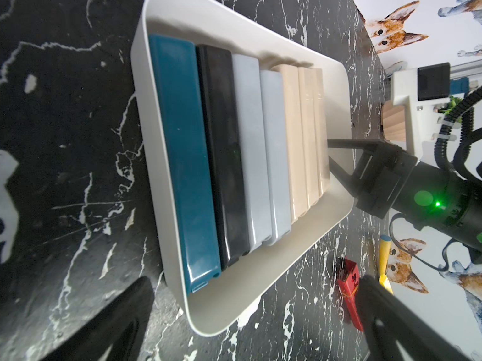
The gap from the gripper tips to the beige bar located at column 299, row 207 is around 11.7 cm.
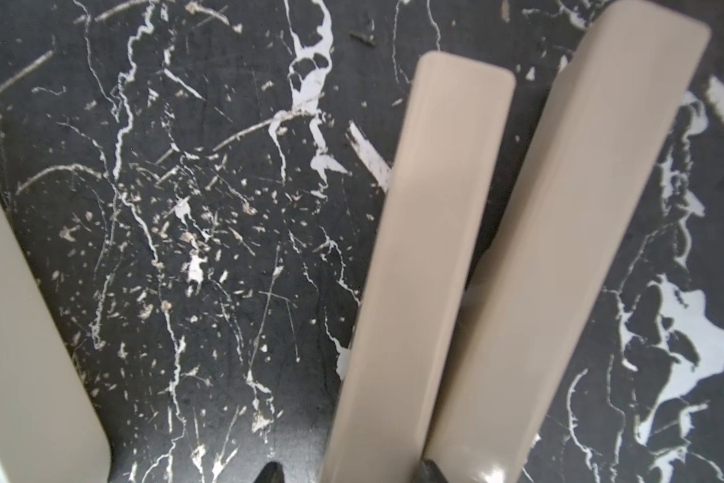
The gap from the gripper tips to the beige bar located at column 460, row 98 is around 10.1 cm.
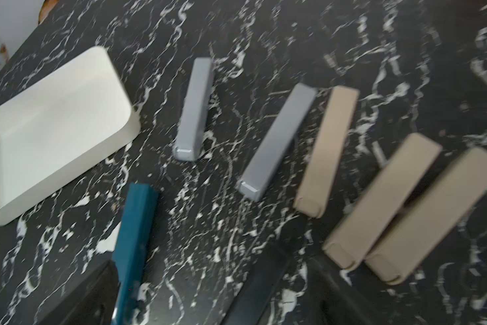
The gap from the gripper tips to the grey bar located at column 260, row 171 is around 15.8 cm.
